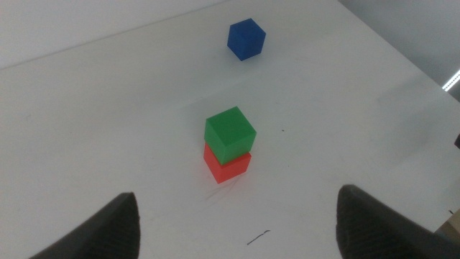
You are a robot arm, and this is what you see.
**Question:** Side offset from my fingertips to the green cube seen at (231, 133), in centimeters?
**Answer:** left 0.2

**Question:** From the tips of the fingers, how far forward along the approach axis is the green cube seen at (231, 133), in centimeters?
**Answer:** 30.4

